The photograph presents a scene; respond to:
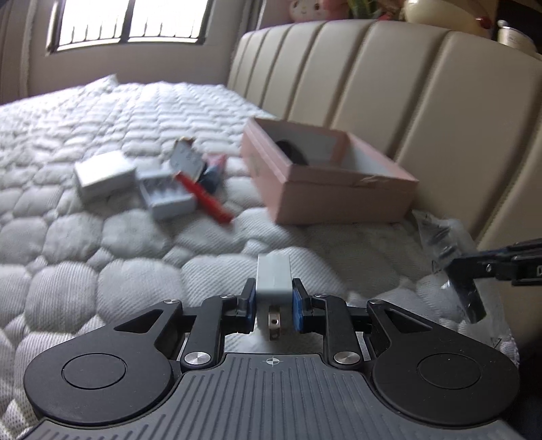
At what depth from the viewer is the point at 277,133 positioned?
0.401 metres

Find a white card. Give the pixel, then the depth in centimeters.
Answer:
(185, 161), 30.5 centimeters

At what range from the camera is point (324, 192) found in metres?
0.261

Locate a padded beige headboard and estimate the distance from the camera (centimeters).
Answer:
(389,84), 35.8 centimeters

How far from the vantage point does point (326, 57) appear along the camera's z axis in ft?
1.637

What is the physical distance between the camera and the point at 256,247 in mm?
236

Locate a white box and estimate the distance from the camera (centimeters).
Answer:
(102, 175), 23.1 centimeters

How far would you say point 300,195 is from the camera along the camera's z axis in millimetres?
256

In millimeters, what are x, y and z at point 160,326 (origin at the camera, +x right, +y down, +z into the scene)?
(-36, 33, 71)

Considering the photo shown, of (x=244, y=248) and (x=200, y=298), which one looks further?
(x=244, y=248)

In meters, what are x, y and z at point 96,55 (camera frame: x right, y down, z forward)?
(-1.387, -1.326, 1.286)

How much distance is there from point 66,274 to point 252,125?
30.0 centimetres

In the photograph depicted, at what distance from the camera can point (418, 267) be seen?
26.2 cm

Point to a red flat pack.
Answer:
(205, 198)

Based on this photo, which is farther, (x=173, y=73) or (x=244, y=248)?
(x=173, y=73)

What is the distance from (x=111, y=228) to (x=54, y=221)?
0.077 meters

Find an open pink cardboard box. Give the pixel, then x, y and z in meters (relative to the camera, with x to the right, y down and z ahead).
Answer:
[324, 189], at (0.055, -0.036, 0.259)

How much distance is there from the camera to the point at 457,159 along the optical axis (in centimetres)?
27.0

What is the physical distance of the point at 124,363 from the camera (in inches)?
2.09

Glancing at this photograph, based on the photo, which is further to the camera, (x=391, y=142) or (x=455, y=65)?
(x=391, y=142)

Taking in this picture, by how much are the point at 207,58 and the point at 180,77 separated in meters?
0.273

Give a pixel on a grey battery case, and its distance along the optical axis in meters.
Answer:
[166, 196], 0.243 meters

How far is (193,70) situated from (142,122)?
166.2 centimetres
